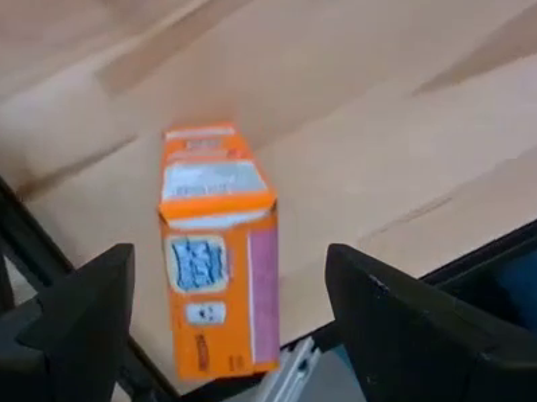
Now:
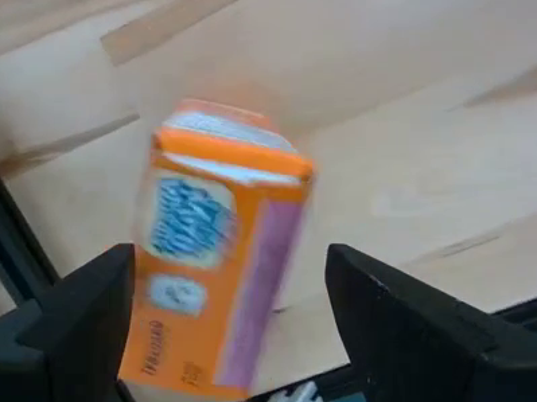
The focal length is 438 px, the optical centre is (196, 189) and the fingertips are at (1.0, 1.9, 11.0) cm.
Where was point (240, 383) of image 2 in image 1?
[271, 358]
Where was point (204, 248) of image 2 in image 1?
[216, 278]
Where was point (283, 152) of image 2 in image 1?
[252, 193]
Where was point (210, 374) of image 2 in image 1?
[248, 358]
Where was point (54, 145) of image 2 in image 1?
[65, 169]
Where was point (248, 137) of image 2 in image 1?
[224, 185]
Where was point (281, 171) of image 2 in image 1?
[254, 208]
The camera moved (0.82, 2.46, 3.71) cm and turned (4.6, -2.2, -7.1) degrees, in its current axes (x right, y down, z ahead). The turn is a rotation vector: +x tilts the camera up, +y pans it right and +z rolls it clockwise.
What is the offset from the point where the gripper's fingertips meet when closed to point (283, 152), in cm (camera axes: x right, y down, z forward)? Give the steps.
Same point in image 1: (252, 193)
Lens distortion: small
Corrected for the turn = (252, 193) rotated by (-4.6, 2.2, 7.1) degrees = (266, 236)
Shift in y = 236 - 152 = 84 px
Pixels from centre = 236 - 189 = 47 px
Depth = (focal length * move down - pixels from centre * move ahead) / shift = (438 * 2.46 - 47 * 3.71) / 84 = (1077.48 - 174.37) / 84 = 903.11 / 84 = 10.8 cm
Right of the camera = (x - centre x) * depth / focal length = (283 - 196) * 10.8 / 438 = 2.1 cm
Down from the camera = (y - centre y) * depth / focal length = (152 - 189) * 10.8 / 438 = -0.9 cm
Offset = (right, down, depth) - fingertips = (2.1, -0.9, 10.8) - (1.0, 1.9, 11.0) = (1.1, -2.8, -0.2) cm
Is that point where the fingertips would close? no
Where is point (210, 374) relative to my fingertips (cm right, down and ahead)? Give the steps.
Same point in image 1: (248, 358)
Lens distortion: too large to triangulate
Depth ~ 13.1 cm
Right of the camera = (x - centre x) * depth / focal length = (210 - 196) * 13.1 / 438 = 0.4 cm
Down from the camera = (y - centre y) * depth / focal length = (374 - 189) * 13.1 / 438 = 5.5 cm
Offset = (right, down, depth) - fingertips = (0.4, 5.5, 13.1) - (1.0, 1.9, 11.0) = (-0.6, 3.6, 2.1) cm
Is that point where the fingertips would close? no
